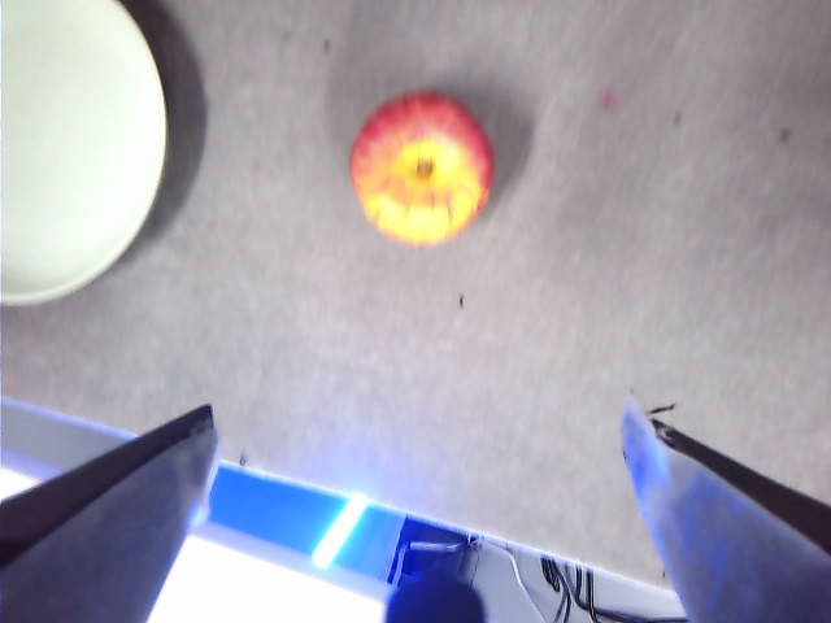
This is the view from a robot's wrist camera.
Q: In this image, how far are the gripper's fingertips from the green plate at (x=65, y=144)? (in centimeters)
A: Around 33.9 cm
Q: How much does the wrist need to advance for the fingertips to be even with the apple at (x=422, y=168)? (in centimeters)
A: Around 16.1 cm
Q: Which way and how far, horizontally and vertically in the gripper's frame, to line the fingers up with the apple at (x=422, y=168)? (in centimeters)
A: 0.1 cm left, 3.6 cm up
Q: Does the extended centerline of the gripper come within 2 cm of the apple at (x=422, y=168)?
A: No
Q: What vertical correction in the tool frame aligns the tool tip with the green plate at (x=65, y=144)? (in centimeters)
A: 3.7 cm up
